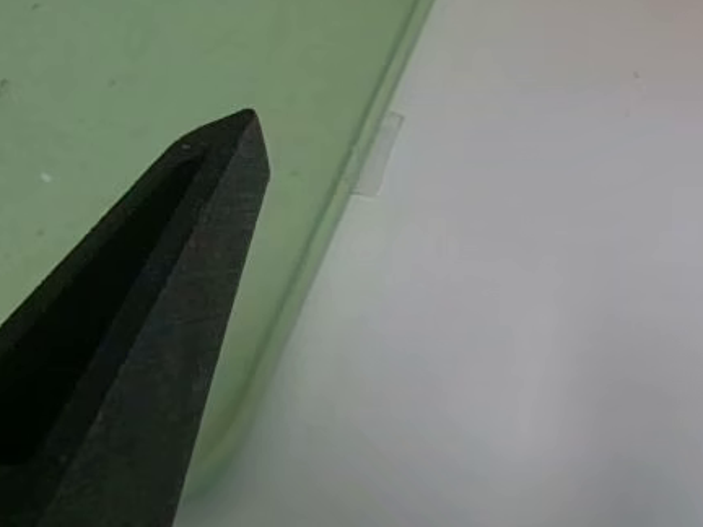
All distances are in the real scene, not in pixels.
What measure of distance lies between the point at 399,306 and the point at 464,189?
0.135ft

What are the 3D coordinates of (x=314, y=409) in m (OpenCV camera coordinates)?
(-0.008, 0.035, 0.264)

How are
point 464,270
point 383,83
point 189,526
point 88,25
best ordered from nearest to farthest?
point 189,526
point 464,270
point 383,83
point 88,25

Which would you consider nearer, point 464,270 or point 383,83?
point 464,270

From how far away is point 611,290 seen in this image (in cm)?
27.6

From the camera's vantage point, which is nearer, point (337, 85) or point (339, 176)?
point (339, 176)

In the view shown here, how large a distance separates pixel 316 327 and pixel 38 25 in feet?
0.442

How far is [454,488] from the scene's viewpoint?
0.250m

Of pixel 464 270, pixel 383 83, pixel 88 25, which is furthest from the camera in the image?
pixel 88 25

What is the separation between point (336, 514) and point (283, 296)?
2.30 inches

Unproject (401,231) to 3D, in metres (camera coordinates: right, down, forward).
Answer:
(0.014, -0.009, 0.290)

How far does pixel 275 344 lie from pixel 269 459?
2.9cm

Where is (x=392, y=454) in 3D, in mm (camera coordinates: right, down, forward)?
(11, 45, 256)

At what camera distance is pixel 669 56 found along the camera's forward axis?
32.0 centimetres

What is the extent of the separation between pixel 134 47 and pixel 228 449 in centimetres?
13.3

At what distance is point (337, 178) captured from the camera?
11.79 inches

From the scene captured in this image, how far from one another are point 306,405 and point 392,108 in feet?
0.317

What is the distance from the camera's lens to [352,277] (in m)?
0.284

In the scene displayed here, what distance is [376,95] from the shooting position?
12.28 inches

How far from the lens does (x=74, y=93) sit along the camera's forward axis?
321mm

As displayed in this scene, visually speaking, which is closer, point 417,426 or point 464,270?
point 417,426

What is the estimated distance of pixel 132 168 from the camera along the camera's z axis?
12.02 inches

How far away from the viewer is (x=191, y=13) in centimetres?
33.6
